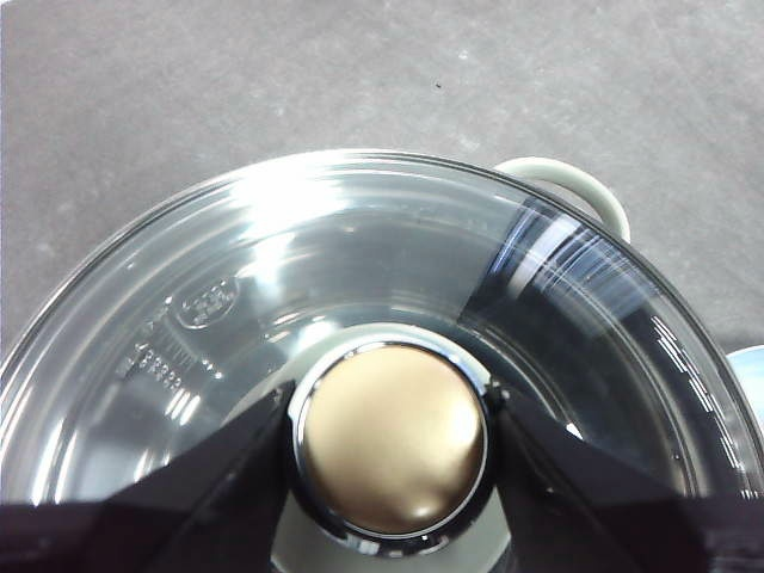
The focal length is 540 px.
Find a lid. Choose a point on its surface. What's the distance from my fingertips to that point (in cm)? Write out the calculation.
Where the fingertips would meet: at (390, 396), depth ≈ 13.3 cm
Lid: at (290, 251), depth ≈ 21.2 cm
Ahead = object depth - fingertip depth = 21.2 - 13.3 = 7.9 cm
Right of the fingertips ≈ -3.9 cm
Down from the fingertips ≈ -4.1 cm
Straight-line distance = √(ahead² + right² + down²) = √(7.9² + (-3.9)² + (-4.1)²) = 9.7 cm
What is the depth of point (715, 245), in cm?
36.9
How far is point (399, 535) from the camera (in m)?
0.103
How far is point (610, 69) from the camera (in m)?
0.437
